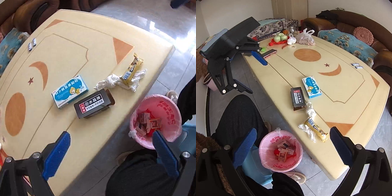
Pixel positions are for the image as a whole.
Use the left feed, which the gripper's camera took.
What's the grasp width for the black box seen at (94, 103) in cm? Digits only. 5.3
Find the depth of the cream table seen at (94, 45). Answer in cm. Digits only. 38.5
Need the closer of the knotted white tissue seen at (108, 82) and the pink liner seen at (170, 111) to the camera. knotted white tissue
